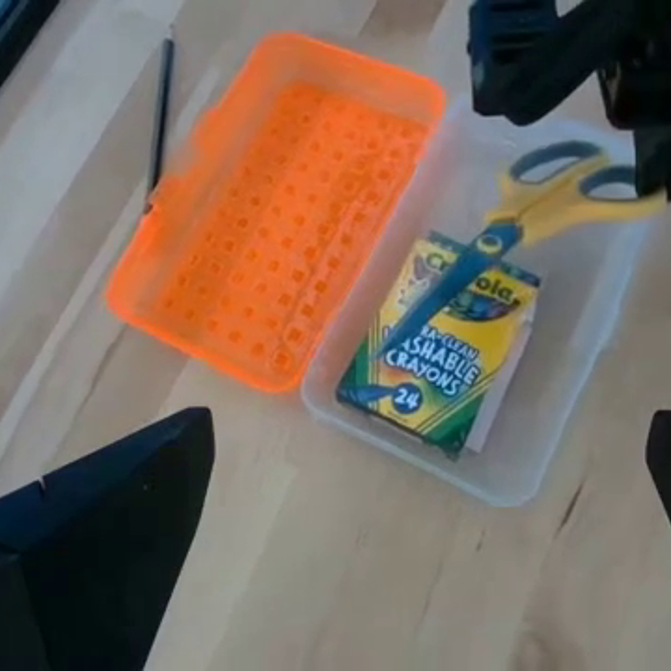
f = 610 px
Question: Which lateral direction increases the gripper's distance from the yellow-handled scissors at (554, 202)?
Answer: left

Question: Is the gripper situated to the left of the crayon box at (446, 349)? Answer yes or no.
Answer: yes

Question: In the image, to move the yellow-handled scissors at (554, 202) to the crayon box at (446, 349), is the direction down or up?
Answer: down

